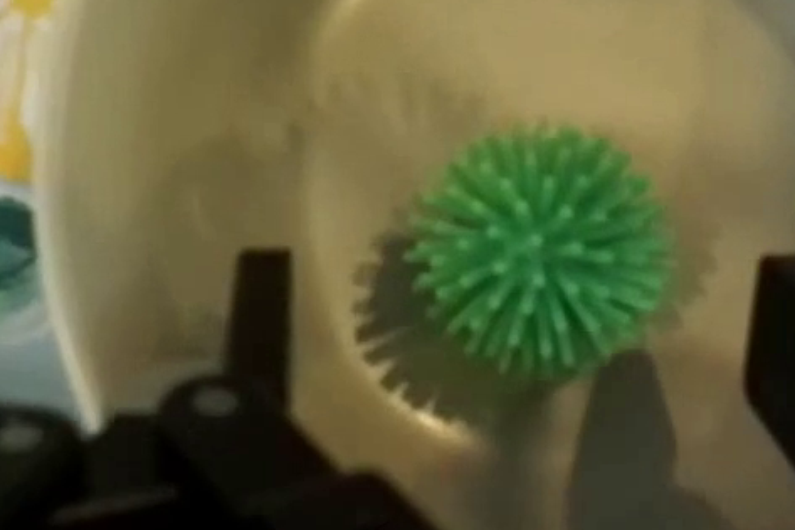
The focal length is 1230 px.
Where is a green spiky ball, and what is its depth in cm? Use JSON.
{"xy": [545, 243], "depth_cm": 17.9}
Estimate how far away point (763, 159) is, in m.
0.204
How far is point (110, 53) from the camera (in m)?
0.158
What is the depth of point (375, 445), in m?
0.199
